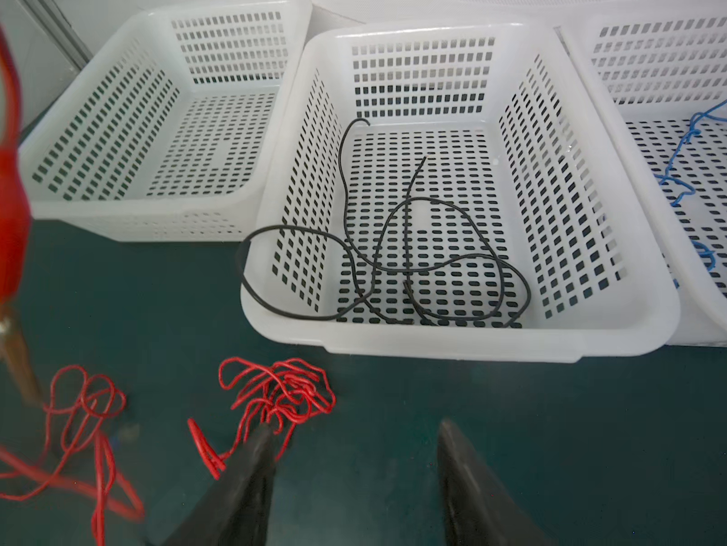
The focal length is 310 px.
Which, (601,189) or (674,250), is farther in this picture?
(601,189)

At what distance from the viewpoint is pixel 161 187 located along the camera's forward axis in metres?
0.394

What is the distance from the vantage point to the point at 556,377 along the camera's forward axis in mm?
259

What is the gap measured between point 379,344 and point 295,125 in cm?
20.6

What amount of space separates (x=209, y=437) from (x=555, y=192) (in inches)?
14.17

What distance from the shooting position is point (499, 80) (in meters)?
0.364

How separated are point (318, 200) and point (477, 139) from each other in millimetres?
223

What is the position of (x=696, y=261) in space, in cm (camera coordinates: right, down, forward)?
(19.3, -0.6, 18.2)

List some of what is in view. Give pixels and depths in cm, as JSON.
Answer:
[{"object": "green table", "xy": [517, 426], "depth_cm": 24.6}]

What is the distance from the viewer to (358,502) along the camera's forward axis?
0.760 feet

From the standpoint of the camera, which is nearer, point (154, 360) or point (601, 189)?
point (601, 189)

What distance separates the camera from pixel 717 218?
1.017 ft

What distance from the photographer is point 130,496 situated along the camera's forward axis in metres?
0.244

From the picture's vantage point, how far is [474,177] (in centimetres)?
35.8

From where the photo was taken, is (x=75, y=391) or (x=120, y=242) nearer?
(x=75, y=391)

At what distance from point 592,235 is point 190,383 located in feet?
1.160

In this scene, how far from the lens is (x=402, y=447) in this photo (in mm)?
246

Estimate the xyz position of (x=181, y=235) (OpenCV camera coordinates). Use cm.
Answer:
(-19.7, -3.8, 32.5)
